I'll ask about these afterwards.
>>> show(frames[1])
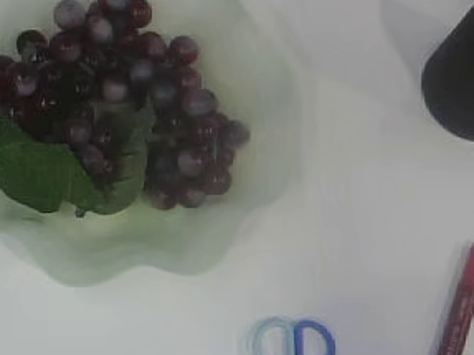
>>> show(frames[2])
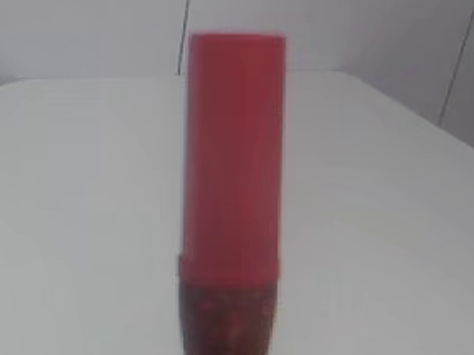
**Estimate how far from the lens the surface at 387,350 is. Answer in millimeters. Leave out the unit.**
493

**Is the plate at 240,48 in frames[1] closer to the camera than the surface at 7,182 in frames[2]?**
yep

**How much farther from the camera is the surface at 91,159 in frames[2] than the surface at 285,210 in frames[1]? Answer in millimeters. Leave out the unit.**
131

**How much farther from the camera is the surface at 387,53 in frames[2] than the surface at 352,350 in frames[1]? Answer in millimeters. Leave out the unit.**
488

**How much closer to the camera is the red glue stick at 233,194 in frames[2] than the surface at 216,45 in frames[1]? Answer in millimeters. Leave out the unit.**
419

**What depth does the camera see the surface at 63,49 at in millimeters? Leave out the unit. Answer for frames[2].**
810

